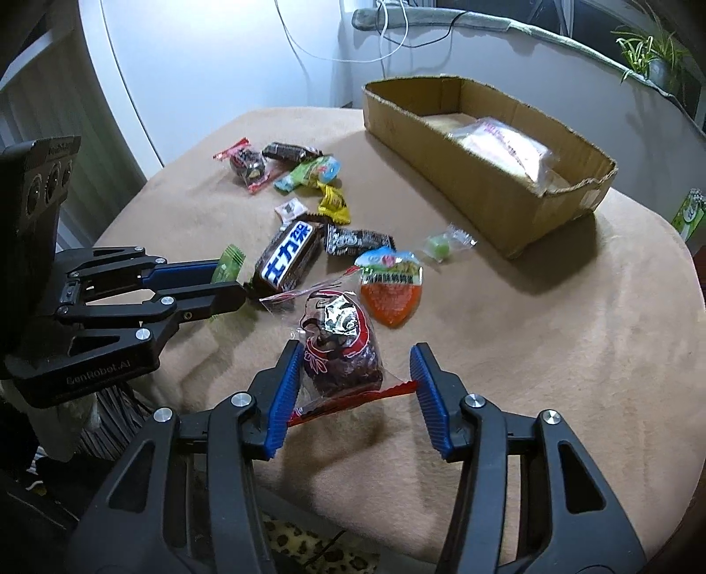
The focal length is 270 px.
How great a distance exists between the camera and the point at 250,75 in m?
0.416

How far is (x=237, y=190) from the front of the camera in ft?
0.856

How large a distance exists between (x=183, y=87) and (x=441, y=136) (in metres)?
0.450

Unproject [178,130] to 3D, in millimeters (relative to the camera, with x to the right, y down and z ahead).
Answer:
(-312, -261, 351)

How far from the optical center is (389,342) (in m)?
0.151

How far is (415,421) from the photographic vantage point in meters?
0.123

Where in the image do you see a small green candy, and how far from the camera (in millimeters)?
(441, 247), 178 millimeters

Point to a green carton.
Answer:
(688, 217)

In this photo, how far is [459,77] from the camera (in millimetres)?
286

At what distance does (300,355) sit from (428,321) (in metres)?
0.081

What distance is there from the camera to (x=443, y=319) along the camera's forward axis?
157 mm

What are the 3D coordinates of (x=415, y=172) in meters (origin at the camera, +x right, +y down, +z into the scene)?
(0.059, -0.103, 0.247)

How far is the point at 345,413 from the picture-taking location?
0.425 ft

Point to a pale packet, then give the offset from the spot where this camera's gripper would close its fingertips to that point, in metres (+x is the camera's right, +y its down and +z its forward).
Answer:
(502, 142), offset (0.134, -0.161, 0.070)

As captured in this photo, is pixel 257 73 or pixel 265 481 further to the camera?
pixel 257 73

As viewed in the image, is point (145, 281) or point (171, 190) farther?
point (171, 190)

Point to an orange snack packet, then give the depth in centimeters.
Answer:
(388, 287), 15.5 centimeters

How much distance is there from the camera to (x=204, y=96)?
35.9 cm

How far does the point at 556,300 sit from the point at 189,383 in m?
0.255

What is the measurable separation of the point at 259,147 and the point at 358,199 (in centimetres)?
19.4

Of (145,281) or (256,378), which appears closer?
(256,378)
